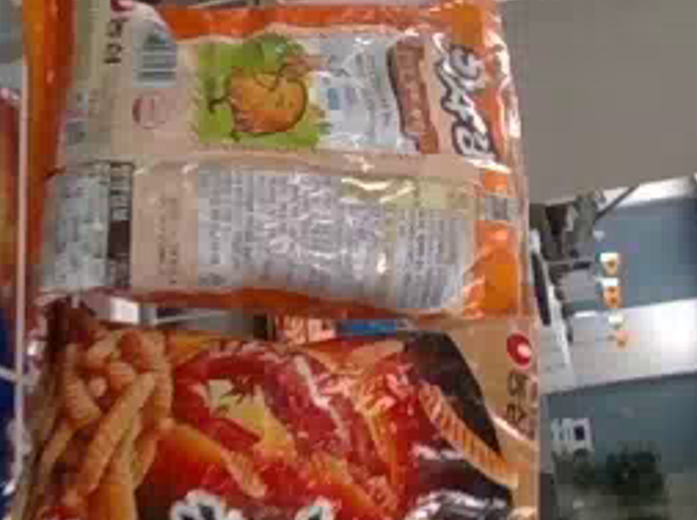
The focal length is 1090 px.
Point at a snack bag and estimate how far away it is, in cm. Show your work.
Position in the image: (293, 158)
Edges: (33, 123), (518, 164)
Size in pixels = √((518 − 33)² + (164 − 123)²) = 487 px
Actual size ≈ 20.8 cm
Distance = focal length × actual size / size in pixels = 1090 × 20.8 / 487 = 46.6 cm
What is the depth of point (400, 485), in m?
0.416
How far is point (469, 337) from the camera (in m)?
0.448
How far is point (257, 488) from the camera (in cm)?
40.7
